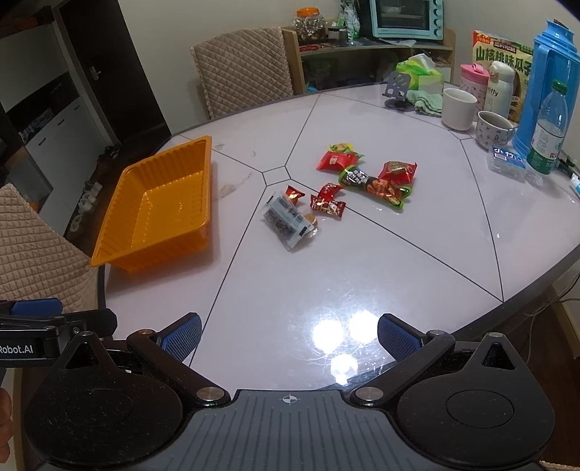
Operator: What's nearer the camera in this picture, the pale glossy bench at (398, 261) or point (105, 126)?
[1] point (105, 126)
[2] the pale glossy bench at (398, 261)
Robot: 2
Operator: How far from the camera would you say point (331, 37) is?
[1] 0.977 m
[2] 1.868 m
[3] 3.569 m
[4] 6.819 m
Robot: 1
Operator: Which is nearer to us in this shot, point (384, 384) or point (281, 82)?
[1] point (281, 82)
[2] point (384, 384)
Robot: 2
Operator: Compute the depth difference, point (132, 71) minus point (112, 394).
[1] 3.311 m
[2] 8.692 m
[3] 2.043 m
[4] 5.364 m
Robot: 3
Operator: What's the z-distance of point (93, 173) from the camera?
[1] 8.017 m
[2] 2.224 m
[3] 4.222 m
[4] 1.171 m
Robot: 2
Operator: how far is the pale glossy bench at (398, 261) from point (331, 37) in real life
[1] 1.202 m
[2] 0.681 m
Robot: 1
